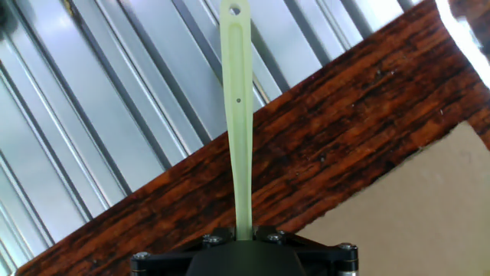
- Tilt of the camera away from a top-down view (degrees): 2 degrees
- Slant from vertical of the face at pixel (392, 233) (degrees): 89 degrees
